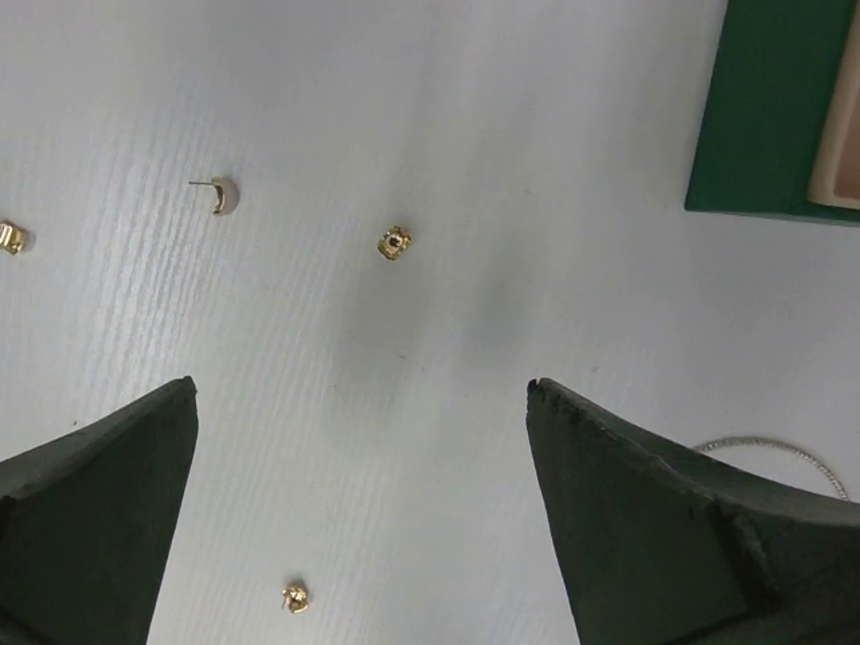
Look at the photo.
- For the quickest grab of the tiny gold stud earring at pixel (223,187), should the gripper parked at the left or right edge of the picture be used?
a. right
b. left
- b.
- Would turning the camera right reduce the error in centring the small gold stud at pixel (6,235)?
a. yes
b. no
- b.
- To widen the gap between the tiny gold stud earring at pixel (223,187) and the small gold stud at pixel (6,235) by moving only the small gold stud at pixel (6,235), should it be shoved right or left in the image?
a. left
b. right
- a.
